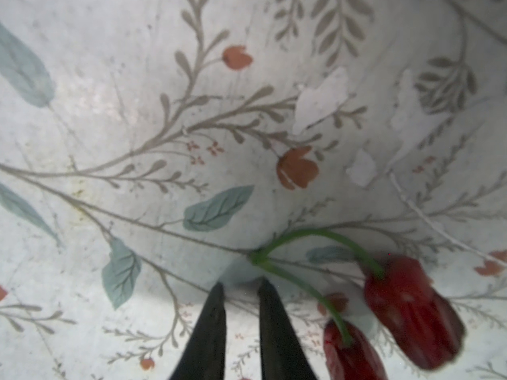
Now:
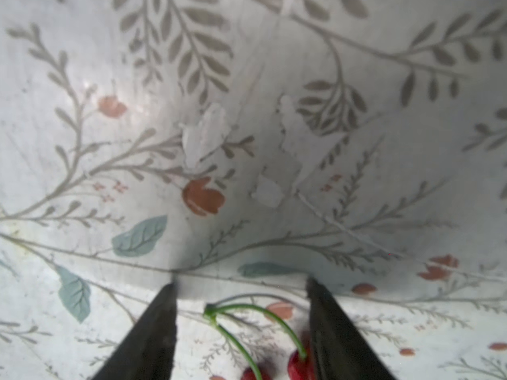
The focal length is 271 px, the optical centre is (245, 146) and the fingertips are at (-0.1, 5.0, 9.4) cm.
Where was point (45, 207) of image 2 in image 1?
[124, 164]
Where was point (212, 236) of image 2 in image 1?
[293, 214]
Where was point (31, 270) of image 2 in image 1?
[80, 240]
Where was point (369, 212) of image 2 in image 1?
[449, 198]
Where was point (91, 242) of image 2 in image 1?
[162, 210]
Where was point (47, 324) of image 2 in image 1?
[75, 309]
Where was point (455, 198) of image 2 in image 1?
out of view
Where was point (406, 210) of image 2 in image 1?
[482, 200]
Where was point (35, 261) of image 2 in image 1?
[90, 229]
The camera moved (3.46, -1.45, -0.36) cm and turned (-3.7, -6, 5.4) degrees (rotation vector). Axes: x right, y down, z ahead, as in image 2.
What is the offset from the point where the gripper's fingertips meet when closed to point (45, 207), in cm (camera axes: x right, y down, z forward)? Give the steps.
In image 1: (124, 164)
Lens distortion: small
With the camera's turn undone = (124, 164) rotated by (3.7, 6, -5.4) degrees = (158, 156)
Parallax in x = 158 - 45 = 113 px
Pixels from centre = 158 - 245 = -87 px
Depth = (focal length * move right - pixels from centre * move ahead) / parallax = (271 * 3.46 - (-87) * (-0.36)) / 113 = (937.66 - 31.32) / 113 = 906.34 / 113 = 8.0 cm
Right of the camera = (x - centre x) * depth / focal length = (45 - 245) * 8.0 / 271 = -5.9 cm
Down from the camera = (y - centre y) * depth / focal length = (207 - 146) * 8.0 / 271 = 1.8 cm
Offset = (right, down, depth) - fingertips = (-5.9, 1.8, 8.0) - (-0.1, 5.0, 9.4) = (-5.8, -3.2, -1.4) cm
Between the fingers? no
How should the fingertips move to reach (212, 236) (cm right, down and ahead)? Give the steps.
In image 1: (293, 214)
Lens distortion: small
With the camera's turn undone = (293, 214) rotated by (3.7, 6, -5.4) degrees = (328, 191)
Parallax in x = 328 - 212 = 116 px
Pixels from centre = 328 - 245 = 83 px
Depth = (focal length * move right - pixels from centre * move ahead) / parallax = (271 * 3.46 - 83 * (-0.36)) / 116 = (937.66 - (-29.88)) / 116 = 967.54 / 116 = 8.3 cm
Right of the camera ≈ -1.0 cm
Down from the camera ≈ 2.6 cm
Offset = (right, down, depth) - fingertips = (-1.0, 2.6, 8.3) - (-0.1, 5.0, 9.4) = (-0.9, -2.4, -1.1) cm
Between the fingers? no
